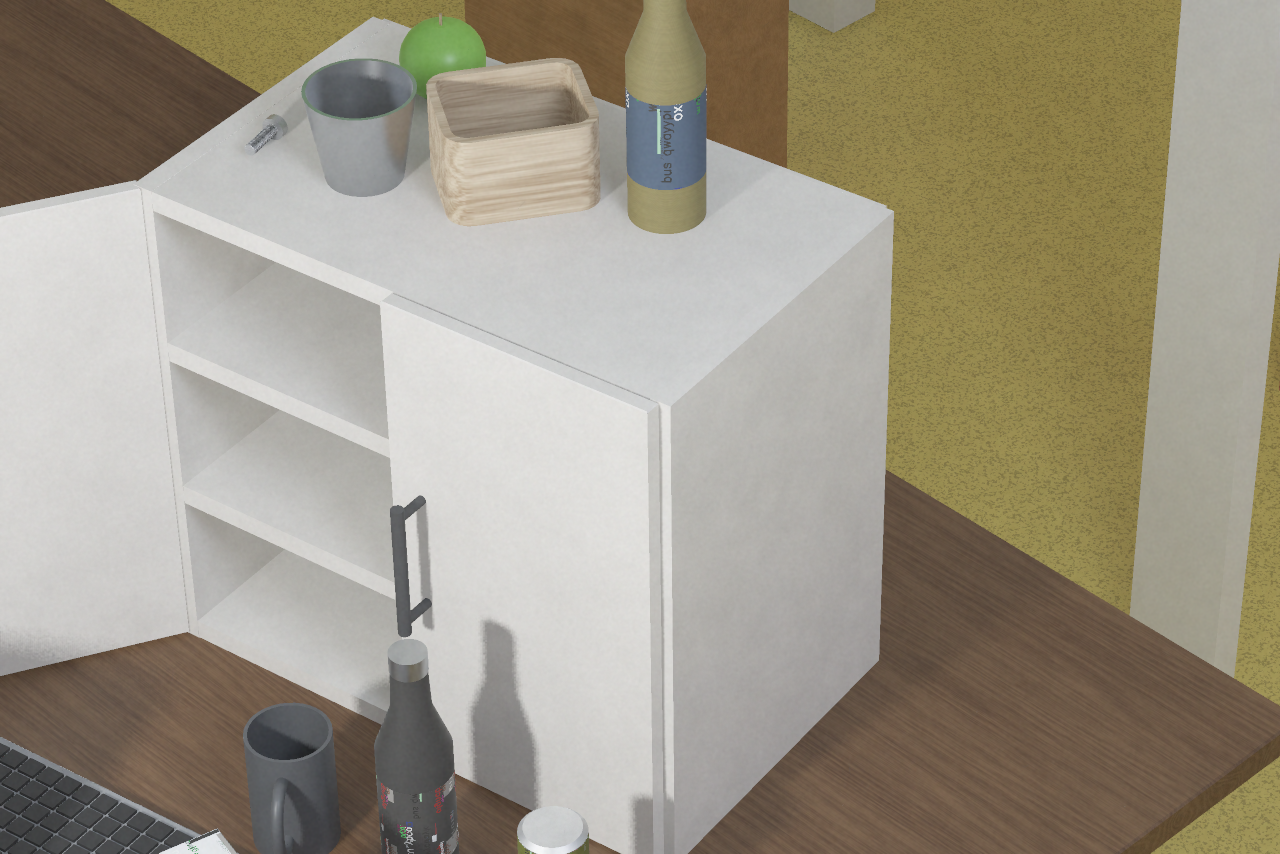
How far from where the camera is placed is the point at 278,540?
3.099 m

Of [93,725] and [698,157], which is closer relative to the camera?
[698,157]

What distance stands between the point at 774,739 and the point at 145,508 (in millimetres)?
547

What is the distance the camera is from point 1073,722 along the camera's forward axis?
3.138 meters

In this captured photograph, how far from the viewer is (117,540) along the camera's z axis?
3.156 m

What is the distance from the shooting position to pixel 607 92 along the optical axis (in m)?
4.524

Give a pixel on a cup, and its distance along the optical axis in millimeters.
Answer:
[361, 123], 2898 millimeters

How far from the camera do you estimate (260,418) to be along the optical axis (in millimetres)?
3198

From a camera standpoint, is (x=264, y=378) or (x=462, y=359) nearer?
(x=462, y=359)

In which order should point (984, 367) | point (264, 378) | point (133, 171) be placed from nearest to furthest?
point (264, 378) < point (133, 171) < point (984, 367)

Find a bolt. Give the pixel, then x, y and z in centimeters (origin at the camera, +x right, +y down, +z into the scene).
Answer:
[269, 132], at (-28.9, -22.9, 300.3)

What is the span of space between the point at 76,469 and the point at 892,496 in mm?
729

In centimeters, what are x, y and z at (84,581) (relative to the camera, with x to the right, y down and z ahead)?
(-45.7, 12.7, 316.9)

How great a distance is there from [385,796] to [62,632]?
15.95 inches

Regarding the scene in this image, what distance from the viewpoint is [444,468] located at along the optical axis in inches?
114.19

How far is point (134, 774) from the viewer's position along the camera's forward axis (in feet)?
10.178

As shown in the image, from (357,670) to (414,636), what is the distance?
156mm

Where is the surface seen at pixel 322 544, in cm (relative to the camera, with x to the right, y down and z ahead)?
(-25.3, 9.4, 307.6)

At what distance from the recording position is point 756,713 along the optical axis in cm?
303.8
